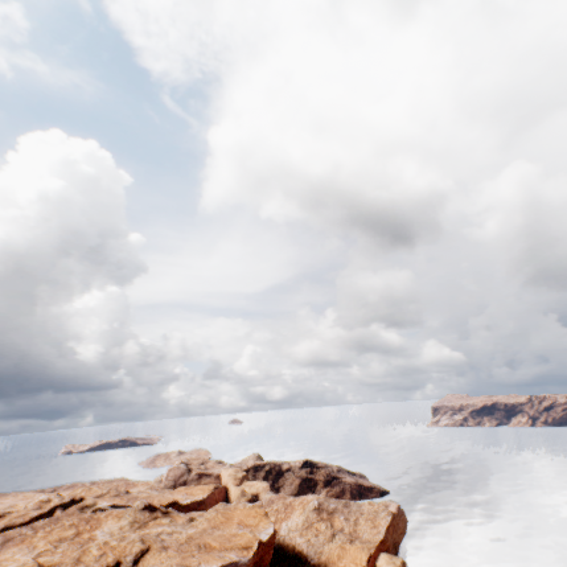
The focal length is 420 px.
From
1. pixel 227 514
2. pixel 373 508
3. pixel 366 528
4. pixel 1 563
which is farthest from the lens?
pixel 373 508

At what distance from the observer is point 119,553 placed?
42.0 metres

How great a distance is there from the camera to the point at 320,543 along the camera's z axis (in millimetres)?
57262

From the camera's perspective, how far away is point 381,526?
190 ft

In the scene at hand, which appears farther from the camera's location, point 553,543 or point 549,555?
point 553,543

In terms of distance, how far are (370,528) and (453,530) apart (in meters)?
22.4

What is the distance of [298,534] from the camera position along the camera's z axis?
62100 mm

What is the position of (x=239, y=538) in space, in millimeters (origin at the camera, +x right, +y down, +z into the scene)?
(-4988, 30779, 46784)

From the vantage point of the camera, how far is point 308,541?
58514 millimetres

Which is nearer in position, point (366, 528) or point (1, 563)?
point (1, 563)

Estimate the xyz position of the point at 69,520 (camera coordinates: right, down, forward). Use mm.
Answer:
(-30095, 34547, 58444)

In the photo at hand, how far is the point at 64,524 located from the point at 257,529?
28.5 m

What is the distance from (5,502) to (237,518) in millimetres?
51411

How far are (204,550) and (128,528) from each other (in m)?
17.0

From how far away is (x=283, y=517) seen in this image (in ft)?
221

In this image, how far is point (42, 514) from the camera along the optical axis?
68172 millimetres

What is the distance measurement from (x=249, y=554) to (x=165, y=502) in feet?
117

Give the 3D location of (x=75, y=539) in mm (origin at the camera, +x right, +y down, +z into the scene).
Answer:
(-26696, 34159, 53085)

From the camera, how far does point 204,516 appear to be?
56.9 metres

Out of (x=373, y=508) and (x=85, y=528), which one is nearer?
(x=85, y=528)

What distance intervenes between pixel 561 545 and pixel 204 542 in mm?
56258

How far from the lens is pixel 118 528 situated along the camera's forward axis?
56092 millimetres

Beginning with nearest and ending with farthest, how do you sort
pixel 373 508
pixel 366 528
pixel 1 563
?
pixel 1 563 → pixel 366 528 → pixel 373 508
